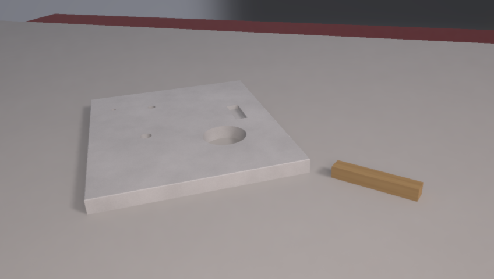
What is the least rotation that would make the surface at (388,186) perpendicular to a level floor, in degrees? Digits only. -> 0
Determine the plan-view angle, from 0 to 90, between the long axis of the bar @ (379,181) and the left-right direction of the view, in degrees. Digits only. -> 34
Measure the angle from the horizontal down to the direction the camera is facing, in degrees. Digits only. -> 26
